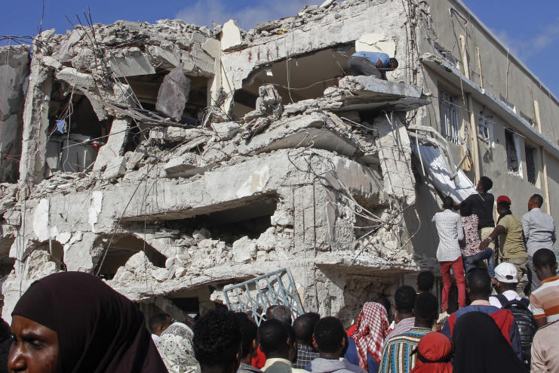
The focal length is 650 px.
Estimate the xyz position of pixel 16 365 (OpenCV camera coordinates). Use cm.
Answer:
(-82, 55, 202)

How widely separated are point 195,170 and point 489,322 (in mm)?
7423

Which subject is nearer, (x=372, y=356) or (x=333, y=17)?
(x=372, y=356)

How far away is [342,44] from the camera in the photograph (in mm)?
12212

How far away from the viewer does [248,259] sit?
9.08 m

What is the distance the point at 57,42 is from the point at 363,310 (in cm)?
949

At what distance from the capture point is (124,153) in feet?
38.9

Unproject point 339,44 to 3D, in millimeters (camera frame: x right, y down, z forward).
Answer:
(1139, -2672, 12243)

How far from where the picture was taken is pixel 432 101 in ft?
38.5

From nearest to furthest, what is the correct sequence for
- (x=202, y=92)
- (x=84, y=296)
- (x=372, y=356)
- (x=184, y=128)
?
(x=84, y=296)
(x=372, y=356)
(x=184, y=128)
(x=202, y=92)

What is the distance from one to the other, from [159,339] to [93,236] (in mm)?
7364

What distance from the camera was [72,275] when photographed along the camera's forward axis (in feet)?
6.80

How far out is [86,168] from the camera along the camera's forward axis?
12541 mm

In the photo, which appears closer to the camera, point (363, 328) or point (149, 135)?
point (363, 328)

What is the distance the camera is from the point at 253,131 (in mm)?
9851

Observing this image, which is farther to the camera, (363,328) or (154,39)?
(154,39)

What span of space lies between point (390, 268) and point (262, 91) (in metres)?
3.23

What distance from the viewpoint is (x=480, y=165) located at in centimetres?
1276

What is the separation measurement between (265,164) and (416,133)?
278 cm

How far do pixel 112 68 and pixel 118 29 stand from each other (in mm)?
817

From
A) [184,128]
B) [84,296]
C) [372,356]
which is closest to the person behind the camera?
[84,296]

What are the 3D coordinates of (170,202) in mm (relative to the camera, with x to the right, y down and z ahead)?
(-1733, 256, 10272)

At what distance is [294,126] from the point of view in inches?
360
